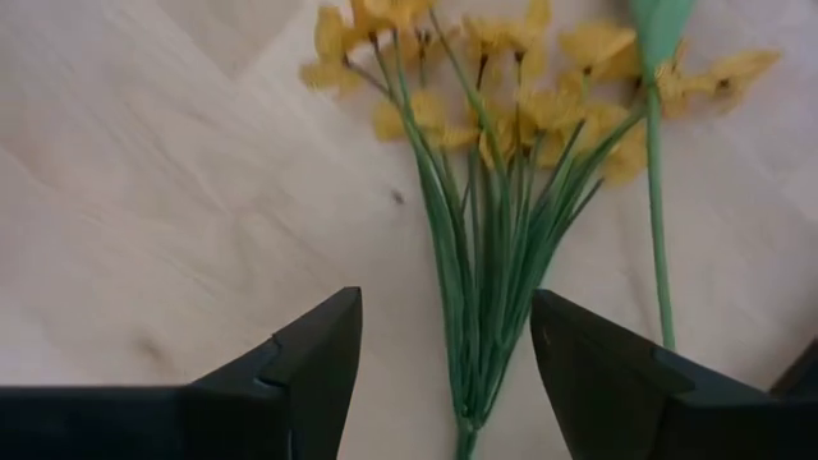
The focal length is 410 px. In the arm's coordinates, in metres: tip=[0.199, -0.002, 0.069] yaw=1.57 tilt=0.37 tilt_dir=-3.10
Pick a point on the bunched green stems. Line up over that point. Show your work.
Bunched green stems: pixel (492, 307)
Going straight down, the gripper lands at: (437, 275)
Gap right in the image ≈ 0.023 m
Gap up in the image ≈ -0.013 m
Image right, in the arm's axes = (cos(yaw), sin(yaw)) = (cos(1.57), sin(1.57)) = (0.001, 1.000)
Image up, in the arm's axes = (-sin(yaw), cos(yaw)) = (-1.000, 0.001)
Move = gap right · image right + gap up · image up = 0.023 · (0.001, 1.000) + (-0.013) · (-1.000, 0.001) = (0.013, 0.023) m
Goal = tip + move = (0.199, -0.002) + (0.013, 0.023) = (0.212, 0.021) m
Distance to move = √(0.013² + 0.023²) = 0.026 m
Lined up before the move (within 0.02 m)? 0.026 ≥ 0.02, so no
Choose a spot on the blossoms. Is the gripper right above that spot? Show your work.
Blossoms: pixel (540, 110)
Going straight down, the gripper lands at: (437, 275)
Gap right in the image ≈ 0.039 m
Gap up in the image ≈ 0.067 m
Image right, in the arm's axes = (cos(yaw), sin(yaw)) = (cos(1.57), sin(1.57)) = (0.001, 1.000)
Image up, in the arm's axes = (-sin(yaw), cos(yaw)) = (-1.000, 0.001)
Move = gap right · image right + gap up · image up = 0.039 · (0.001, 1.000) + 0.067 · (-1.000, 0.001) = (-0.067, 0.039) m
Goal = tip + move = (0.199, -0.002) + (-0.067, 0.039) = (0.132, 0.037) m
Distance to move = √((-0.067)² + 0.039²) = 0.078 m
Lined up (within 0.02 m)? 0.078 ≥ 0.02, so no
